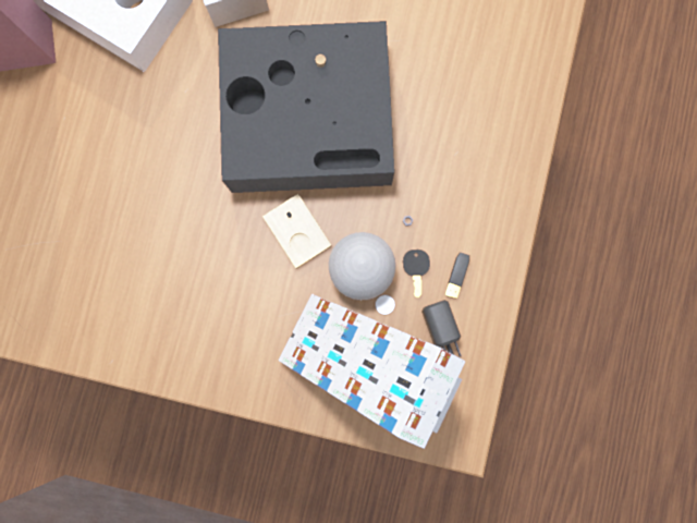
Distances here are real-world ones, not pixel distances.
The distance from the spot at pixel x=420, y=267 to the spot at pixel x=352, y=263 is 3.7 in.
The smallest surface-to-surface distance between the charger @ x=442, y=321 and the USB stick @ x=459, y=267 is 0.3 in.
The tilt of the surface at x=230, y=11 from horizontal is 90 deg.
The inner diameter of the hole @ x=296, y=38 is 0.7 in.
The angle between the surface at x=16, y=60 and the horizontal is 90 deg.
